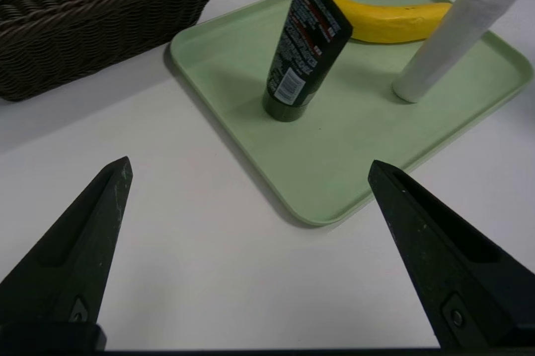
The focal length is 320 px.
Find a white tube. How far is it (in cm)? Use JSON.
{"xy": [472, 15], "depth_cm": 26.7}
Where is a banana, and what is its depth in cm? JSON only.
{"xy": [384, 24], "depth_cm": 37.0}
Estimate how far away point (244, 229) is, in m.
0.283
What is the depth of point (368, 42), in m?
0.397
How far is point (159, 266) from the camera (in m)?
0.264
